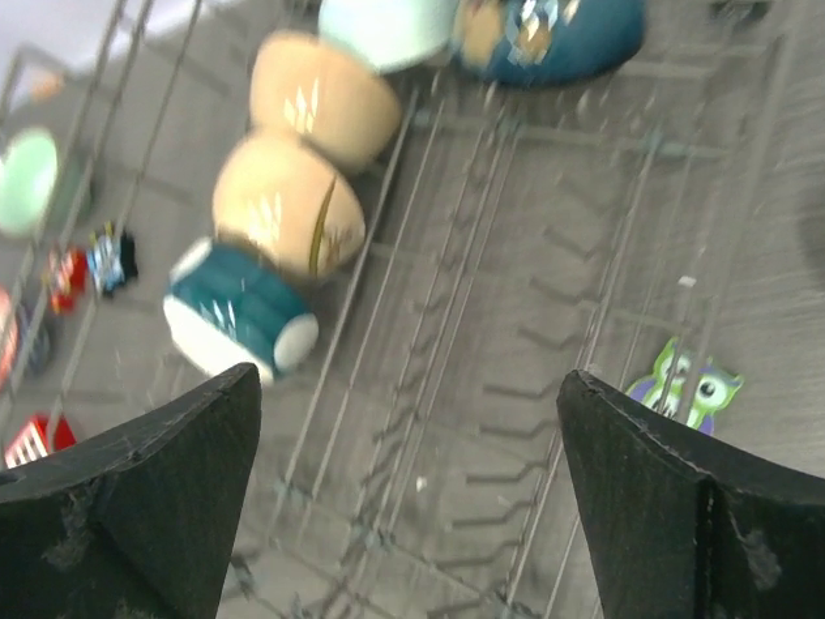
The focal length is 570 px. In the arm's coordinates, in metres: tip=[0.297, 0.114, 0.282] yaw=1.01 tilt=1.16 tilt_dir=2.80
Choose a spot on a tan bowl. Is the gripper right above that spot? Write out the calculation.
Tan bowl: pixel (321, 97)
Going straight down, the gripper lands at: (585, 423)
Error right in the image: about -0.140 m
Error up in the image: about 0.216 m
Image right, in the arm's axes = (cos(yaw), sin(yaw)) = (cos(1.01), sin(1.01)) = (0.532, 0.847)
Image up, in the arm's axes = (-sin(yaw), cos(yaw)) = (-0.847, 0.532)
Move = error right * image right + error up * image up = -0.140 * (0.532, 0.847) + 0.216 * (-0.847, 0.532) = (-0.257, -0.004) m
Target = tip + move = (0.297, 0.114) + (-0.257, -0.004) = (0.040, 0.110) m
Length of the move = sqrt((-0.257)^2 + (-0.004)^2) = 0.257 m
Lined up (within 0.02 m)? 0.257 >= 0.02, so no
